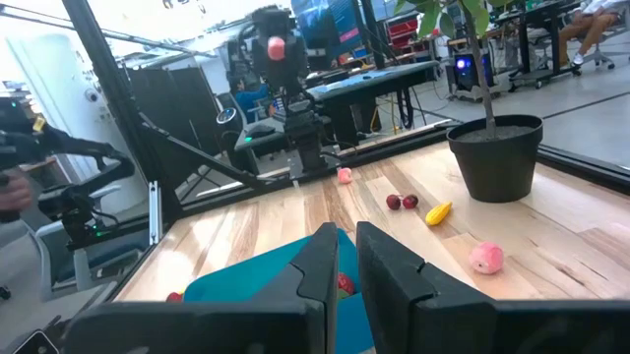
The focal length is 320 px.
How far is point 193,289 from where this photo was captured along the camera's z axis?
344mm

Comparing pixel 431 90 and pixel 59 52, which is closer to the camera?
pixel 59 52

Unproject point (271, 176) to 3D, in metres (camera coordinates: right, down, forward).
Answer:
(-0.116, -0.004, 0.830)

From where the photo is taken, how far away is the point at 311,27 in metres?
1.265

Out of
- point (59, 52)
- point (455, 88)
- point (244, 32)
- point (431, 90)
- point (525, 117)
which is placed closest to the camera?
point (525, 117)

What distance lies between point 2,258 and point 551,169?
4.736 meters

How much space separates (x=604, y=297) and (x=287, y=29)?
1.862ft

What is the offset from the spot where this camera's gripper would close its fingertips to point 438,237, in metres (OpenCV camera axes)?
(0.149, 0.058, 0.304)

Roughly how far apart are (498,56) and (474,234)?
16.386 feet

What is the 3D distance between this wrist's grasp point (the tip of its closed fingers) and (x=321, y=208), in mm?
493

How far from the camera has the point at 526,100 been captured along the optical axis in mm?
3705

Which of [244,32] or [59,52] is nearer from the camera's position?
[244,32]

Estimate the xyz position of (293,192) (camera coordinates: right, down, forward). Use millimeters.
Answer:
(-50, 31, 719)

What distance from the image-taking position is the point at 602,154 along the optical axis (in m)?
2.142

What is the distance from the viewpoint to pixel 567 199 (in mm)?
410

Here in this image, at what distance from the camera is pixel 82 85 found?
3446mm

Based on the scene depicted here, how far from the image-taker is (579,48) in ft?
12.199

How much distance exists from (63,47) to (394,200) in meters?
4.222

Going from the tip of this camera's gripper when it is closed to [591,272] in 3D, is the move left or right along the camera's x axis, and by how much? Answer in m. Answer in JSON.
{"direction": "right", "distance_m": 0.247}

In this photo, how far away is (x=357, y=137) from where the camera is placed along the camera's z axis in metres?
1.204

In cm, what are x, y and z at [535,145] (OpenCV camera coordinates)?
(28.6, -4.3, 41.1)

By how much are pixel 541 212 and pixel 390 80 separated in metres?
0.843

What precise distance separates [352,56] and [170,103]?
3.095m

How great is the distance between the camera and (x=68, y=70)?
3361 millimetres

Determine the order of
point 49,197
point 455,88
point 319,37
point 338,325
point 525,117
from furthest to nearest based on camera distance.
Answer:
point 455,88, point 319,37, point 49,197, point 525,117, point 338,325

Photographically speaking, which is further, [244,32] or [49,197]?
[49,197]

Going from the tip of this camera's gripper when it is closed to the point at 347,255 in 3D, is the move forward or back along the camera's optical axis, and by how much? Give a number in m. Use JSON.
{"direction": "forward", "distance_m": 0.253}
